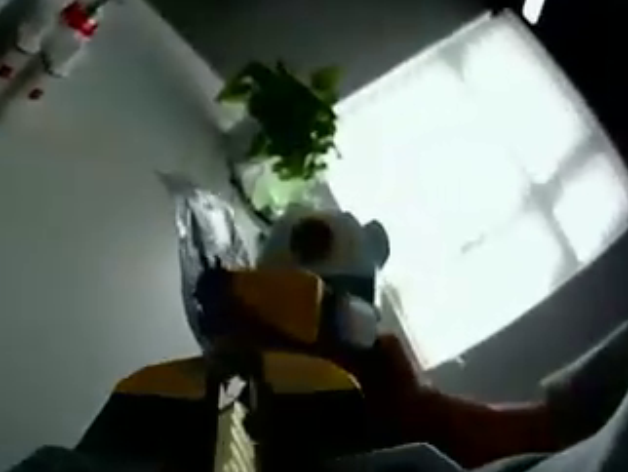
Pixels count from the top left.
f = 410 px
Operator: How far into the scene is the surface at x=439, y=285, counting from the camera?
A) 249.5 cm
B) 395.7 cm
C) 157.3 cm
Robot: A
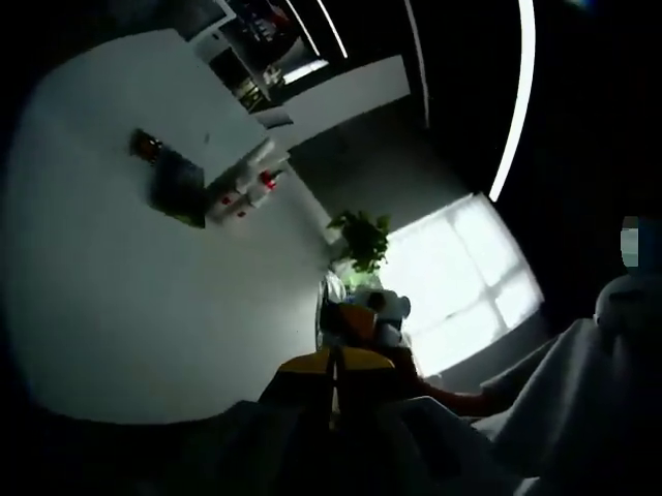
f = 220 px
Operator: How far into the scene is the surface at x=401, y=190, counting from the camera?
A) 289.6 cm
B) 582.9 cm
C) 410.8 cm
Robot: A
